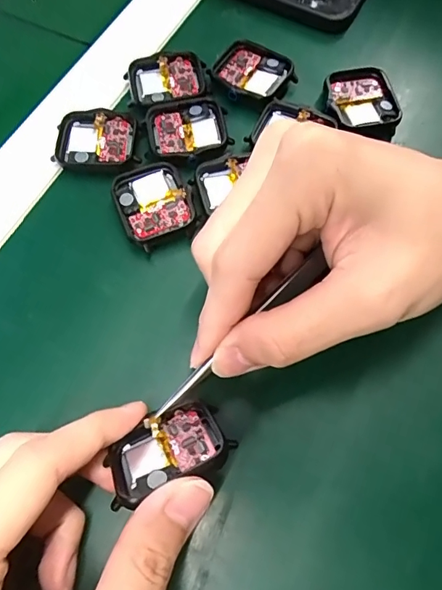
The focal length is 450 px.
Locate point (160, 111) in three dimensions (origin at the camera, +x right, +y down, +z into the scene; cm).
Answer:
(-3.5, -10.5, 25.6)

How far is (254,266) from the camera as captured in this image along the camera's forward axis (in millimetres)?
161

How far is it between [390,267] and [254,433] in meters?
0.097

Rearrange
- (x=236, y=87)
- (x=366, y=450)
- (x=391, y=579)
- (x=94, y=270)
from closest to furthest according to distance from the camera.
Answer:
(x=391, y=579)
(x=366, y=450)
(x=94, y=270)
(x=236, y=87)

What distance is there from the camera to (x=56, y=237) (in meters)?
0.239

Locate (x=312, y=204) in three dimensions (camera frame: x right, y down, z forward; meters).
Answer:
(0.031, -0.031, 0.152)

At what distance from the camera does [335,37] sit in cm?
29.0

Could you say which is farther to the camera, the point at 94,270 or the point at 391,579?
the point at 94,270

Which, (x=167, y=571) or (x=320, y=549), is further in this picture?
(x=320, y=549)

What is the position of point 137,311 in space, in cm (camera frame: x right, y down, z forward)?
(-4.2, 0.8, 22.4)

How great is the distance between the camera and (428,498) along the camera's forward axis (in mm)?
187

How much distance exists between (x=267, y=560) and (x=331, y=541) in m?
0.027

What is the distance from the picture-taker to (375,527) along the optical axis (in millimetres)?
185

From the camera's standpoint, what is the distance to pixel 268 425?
20.5 centimetres

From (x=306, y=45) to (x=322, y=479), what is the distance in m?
0.265

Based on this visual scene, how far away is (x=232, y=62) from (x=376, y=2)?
0.405ft

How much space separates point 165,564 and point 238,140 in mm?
209

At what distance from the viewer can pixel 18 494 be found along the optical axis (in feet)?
0.452

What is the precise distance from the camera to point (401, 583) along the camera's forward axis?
6.84 inches

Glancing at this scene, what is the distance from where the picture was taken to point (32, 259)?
235 mm

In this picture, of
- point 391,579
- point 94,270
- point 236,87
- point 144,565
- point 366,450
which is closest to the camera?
point 144,565

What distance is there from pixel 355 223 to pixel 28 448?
136 mm

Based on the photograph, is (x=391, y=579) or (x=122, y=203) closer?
(x=391, y=579)
